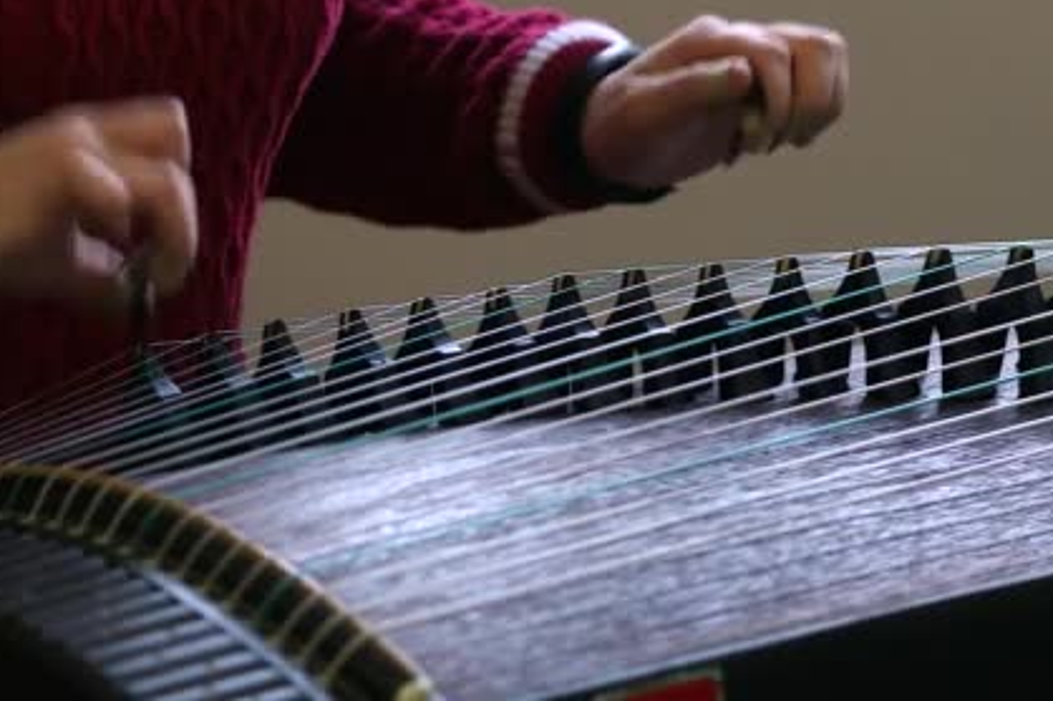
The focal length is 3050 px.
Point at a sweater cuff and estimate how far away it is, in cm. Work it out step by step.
Location: (542, 112)
Edges: (532, 205), (565, 23)
Size in pixels = √((565 − 532)² + (205 − 23)²) = 185 px
Physical size ≈ 8.5 cm
Depth = focal length × physical size ÷ size in pixels = 3050 × 8.5 ÷ 185 = 140.1 cm
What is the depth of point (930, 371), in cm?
113.5
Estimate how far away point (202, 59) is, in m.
1.25
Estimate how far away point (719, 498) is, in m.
0.99
